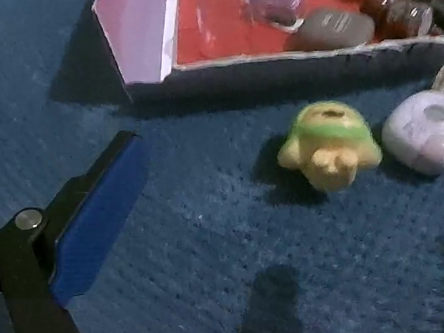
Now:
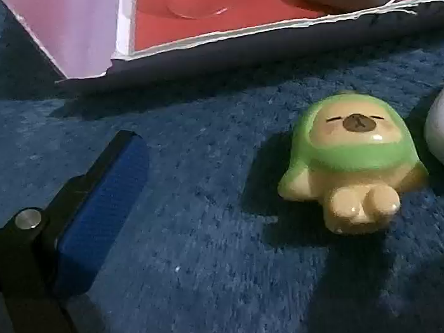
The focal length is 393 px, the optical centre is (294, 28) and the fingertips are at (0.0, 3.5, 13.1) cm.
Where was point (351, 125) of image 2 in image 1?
[327, 114]
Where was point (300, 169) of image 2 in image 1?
[293, 142]
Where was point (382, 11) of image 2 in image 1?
[352, 53]
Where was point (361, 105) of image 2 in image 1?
[335, 106]
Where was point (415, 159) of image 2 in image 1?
[370, 139]
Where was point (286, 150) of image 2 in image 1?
[283, 144]
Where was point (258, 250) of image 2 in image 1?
[261, 206]
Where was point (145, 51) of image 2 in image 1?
[194, 65]
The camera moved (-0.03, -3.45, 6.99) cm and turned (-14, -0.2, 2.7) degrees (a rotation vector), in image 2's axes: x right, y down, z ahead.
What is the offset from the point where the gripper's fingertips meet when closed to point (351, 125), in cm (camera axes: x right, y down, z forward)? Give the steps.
Match in image 1: (327, 114)
Lens distortion: small
Corrected for the turn = (327, 114) rotated by (14, 0.2, -2.7) degrees = (329, 15)
Shift in y = 15 - 125 = -110 px
Pixels from centre = 15 - 28 = -13 px
Depth = (focal length * move down - pixels from centre * move ahead) / shift = (393 * (-3.45) - (-13) * 6.99) / (-110) = (-1355.85 - (-90.87)) / (-110) = -1264.98 / (-110) = 11.5 cm
Right of the camera = (x - centre x) * depth / focal length = (351 - 294) * 11.5 / 393 = 1.7 cm
Down from the camera = (y - centre y) * depth / focal length = (125 - 28) * 11.5 / 393 = 2.8 cm
Offset = (right, down, depth) - fingertips = (1.7, 2.8, 11.5) - (0.0, 3.5, 13.1) = (1.7, -0.7, -1.6) cm
Between the fingers? yes
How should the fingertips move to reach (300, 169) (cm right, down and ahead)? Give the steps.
Match in image 1: (293, 142)
Lens distortion: small
Corrected for the turn = (293, 142) rotated by (14, 0.2, -2.7) degrees = (297, 43)
Shift in y = 43 - 169 = -126 px
Pixels from centre = 43 - 28 = 15 px
Depth = (focal length * move down - pixels from centre * move ahead) / shift = (393 * (-3.45) - 15 * 6.99) / (-126) = (-1355.85 - 104.85) / (-126) = -1460.7 / (-126) = 11.6 cm
Right of the camera ~ 0.2 cm
Down from the camera ~ 4.4 cm
Offset = (right, down, depth) - fingertips = (0.2, 4.4, 11.6) - (0.0, 3.5, 13.1) = (0.2, 0.9, -1.5) cm
Between the fingers? yes
